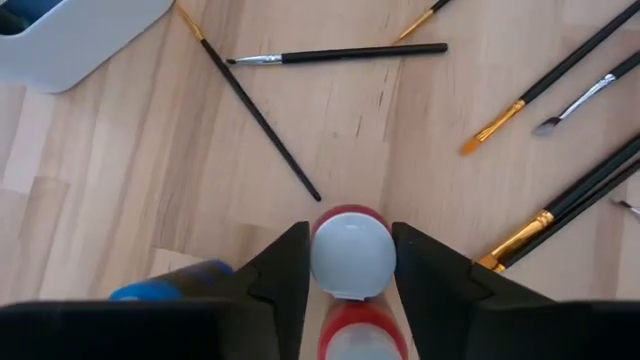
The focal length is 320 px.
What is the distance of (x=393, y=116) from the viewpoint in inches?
7.92

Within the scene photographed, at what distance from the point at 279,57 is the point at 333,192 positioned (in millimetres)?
93

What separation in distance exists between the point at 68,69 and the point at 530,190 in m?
0.295

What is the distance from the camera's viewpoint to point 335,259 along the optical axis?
0.100 metres

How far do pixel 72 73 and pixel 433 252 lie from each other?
9.70 inches

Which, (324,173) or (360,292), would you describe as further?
(324,173)

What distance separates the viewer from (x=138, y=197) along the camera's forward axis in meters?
0.209

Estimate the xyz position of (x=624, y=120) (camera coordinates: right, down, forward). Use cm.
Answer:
(17.8, -3.7, 19.0)

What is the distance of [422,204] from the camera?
0.637 ft

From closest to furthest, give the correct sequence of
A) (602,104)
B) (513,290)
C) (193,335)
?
1. (193,335)
2. (513,290)
3. (602,104)

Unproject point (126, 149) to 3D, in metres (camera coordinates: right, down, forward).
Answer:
(-0.130, -0.022, 0.213)

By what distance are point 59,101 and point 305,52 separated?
17.3 cm

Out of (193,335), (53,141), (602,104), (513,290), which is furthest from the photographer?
(53,141)

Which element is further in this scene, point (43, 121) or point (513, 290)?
point (43, 121)

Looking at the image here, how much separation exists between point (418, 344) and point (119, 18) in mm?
230

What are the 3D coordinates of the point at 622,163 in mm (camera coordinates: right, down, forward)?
(173, -11, 185)

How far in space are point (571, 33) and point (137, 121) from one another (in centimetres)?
28.2

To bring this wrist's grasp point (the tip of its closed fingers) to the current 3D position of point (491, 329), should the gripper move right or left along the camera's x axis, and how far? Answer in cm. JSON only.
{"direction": "right", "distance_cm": 1.8}

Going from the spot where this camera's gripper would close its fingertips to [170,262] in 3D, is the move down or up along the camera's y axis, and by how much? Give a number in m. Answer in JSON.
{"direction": "down", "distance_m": 0.031}

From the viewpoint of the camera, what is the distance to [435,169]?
0.642ft

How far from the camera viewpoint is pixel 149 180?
0.689ft

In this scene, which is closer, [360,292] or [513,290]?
[513,290]

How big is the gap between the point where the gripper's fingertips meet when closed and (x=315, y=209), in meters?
0.091

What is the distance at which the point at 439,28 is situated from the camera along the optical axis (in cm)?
20.4

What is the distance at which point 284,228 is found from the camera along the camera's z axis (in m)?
0.200

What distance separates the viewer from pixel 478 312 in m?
0.056

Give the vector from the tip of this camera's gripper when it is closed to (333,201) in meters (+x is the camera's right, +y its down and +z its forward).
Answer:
(-0.003, -0.008, 0.089)
